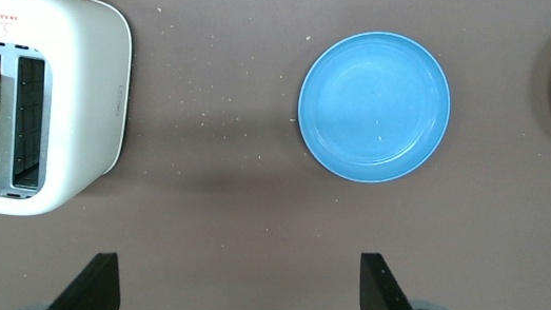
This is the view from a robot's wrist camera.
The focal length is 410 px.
To approach the white toaster, should a gripper at the image's centre head right or left in the picture?
Options: right | left
left
To centre the white toaster in a zoomed-in view, which direction should the image itself be dragged, left or right?
Options: left | right
right
